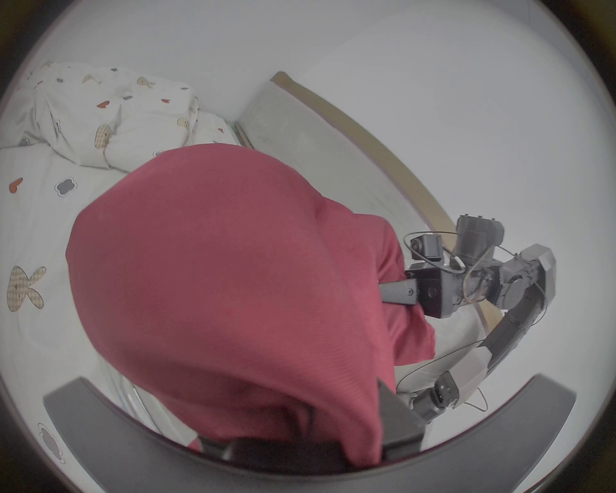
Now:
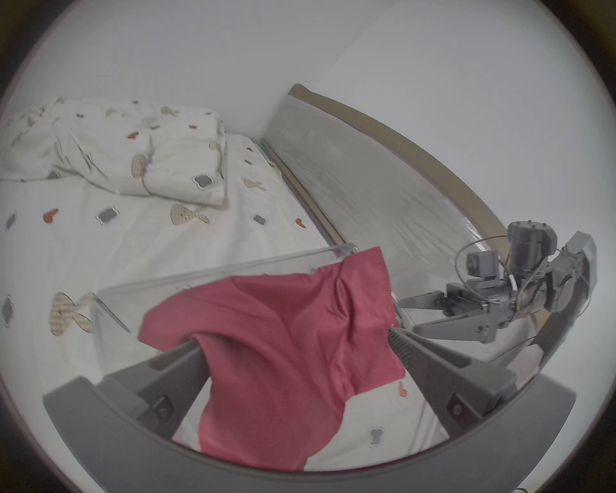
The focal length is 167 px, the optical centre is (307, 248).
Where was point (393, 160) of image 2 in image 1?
[361, 160]
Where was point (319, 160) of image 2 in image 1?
[289, 150]
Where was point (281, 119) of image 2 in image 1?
[258, 105]
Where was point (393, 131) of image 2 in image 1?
[367, 132]
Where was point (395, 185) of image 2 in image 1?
[359, 184]
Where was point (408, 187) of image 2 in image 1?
[372, 187]
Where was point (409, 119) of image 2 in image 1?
[385, 123]
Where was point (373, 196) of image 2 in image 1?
[337, 192]
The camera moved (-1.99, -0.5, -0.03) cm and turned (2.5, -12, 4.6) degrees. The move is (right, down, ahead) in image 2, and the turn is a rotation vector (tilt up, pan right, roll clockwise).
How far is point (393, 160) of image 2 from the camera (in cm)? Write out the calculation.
Same point in image 1: (361, 160)
Lens distortion: too large to triangulate
Depth by eye: about 40.6 cm
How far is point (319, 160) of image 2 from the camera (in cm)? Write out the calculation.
Same point in image 1: (289, 150)
Lens distortion: too large to triangulate
Depth by eye: about 58.4 cm
